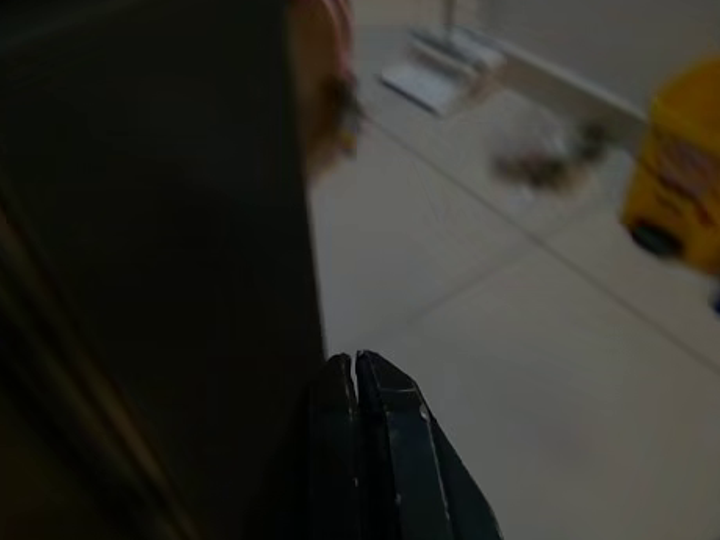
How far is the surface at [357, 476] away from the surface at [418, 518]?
0.9 cm
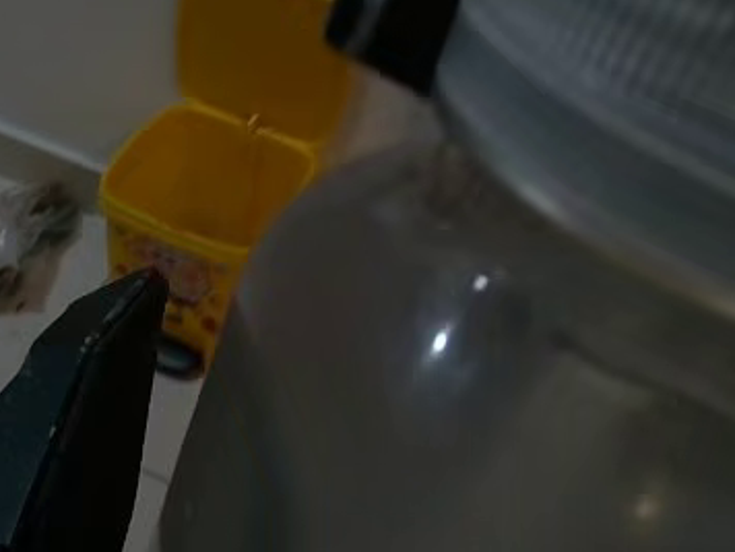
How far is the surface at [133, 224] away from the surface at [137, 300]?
93.4 cm
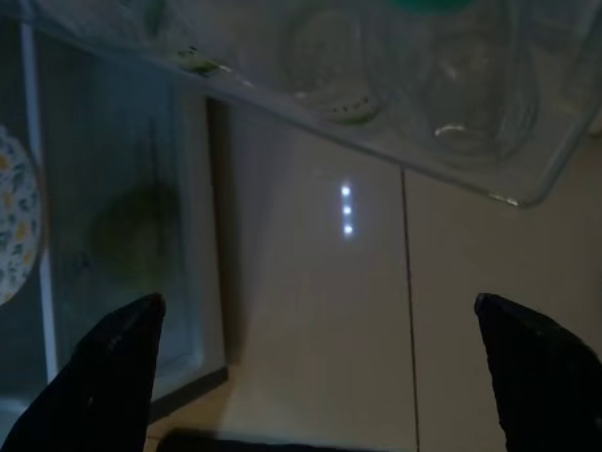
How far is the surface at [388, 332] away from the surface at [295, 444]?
21.1 cm
